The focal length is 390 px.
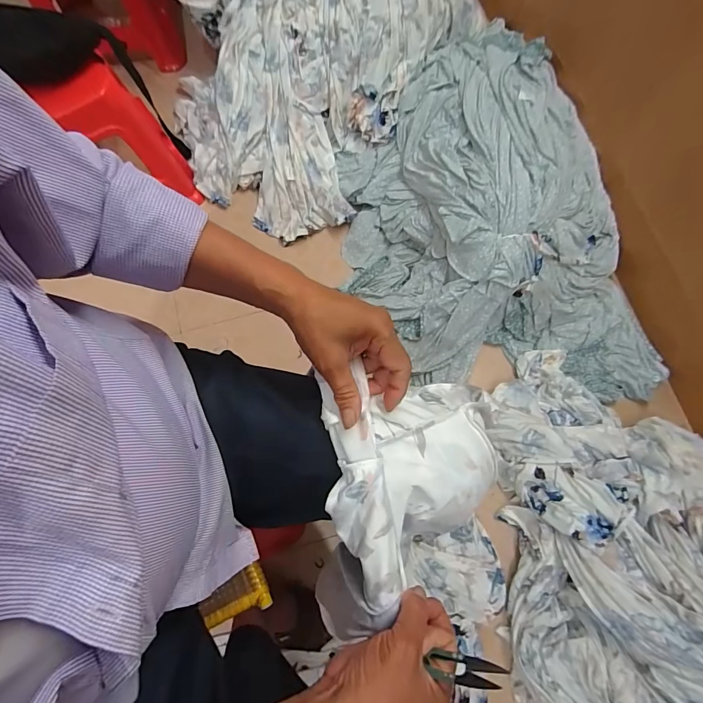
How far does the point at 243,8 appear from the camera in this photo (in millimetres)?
974

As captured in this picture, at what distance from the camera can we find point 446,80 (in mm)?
861

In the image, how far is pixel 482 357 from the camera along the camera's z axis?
901mm

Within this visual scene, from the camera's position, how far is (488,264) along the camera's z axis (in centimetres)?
75.3

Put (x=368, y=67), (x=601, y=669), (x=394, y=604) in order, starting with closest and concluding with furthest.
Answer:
(x=394, y=604)
(x=601, y=669)
(x=368, y=67)

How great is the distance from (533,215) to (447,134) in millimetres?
291

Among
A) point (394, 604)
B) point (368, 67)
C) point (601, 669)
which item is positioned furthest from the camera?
point (368, 67)

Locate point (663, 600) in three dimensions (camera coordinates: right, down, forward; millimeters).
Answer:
(482, 385, 598)

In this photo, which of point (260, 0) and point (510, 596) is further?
point (260, 0)

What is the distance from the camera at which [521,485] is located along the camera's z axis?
766mm

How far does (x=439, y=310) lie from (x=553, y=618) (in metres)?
0.59

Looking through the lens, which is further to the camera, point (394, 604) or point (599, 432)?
point (599, 432)

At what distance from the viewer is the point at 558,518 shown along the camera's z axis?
2.312ft

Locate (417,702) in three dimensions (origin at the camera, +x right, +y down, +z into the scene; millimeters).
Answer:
(47, 250, 277)

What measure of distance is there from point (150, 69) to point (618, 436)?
58.57 inches

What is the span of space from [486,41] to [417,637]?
1.16 m

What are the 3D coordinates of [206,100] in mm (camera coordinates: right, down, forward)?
(-375, -653, 1038)

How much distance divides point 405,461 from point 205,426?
0.646 feet

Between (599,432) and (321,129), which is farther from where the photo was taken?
(321,129)

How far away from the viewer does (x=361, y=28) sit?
0.86m

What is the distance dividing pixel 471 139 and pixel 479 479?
76.4 centimetres

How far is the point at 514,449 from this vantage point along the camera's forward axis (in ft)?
2.56

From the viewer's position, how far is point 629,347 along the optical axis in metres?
0.86
